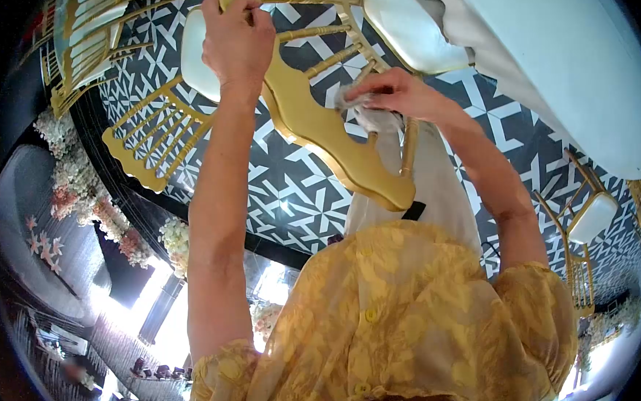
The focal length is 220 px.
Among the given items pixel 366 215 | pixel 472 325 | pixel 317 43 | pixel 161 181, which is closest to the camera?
pixel 472 325

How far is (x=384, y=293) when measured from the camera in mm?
196

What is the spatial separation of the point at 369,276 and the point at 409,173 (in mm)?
225

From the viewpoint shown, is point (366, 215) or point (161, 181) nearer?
point (366, 215)

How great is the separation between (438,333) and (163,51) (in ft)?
6.632

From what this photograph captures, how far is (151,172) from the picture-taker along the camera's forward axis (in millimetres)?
657

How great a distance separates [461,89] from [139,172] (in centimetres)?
148.2

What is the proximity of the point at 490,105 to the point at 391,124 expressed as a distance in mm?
980

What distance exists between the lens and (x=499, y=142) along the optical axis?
36.31 inches

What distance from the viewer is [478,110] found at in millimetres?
868

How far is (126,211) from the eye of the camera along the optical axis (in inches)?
171.65

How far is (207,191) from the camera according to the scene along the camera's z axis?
22.1 centimetres

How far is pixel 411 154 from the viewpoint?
0.376m

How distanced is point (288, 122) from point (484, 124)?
3.767 ft

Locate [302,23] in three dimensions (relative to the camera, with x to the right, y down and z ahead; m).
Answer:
(-0.100, -0.873, 0.847)

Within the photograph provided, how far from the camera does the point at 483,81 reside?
759 millimetres

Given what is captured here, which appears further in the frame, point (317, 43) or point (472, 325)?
point (317, 43)

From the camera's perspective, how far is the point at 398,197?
1.082ft

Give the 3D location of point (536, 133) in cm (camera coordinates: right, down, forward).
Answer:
(120.4, -36.8, 76.2)

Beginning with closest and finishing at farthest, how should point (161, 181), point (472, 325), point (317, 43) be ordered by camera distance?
point (472, 325), point (161, 181), point (317, 43)

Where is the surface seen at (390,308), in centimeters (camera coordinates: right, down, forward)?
(6.8, 10.6, 19.3)

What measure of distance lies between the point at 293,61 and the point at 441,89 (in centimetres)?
78.9
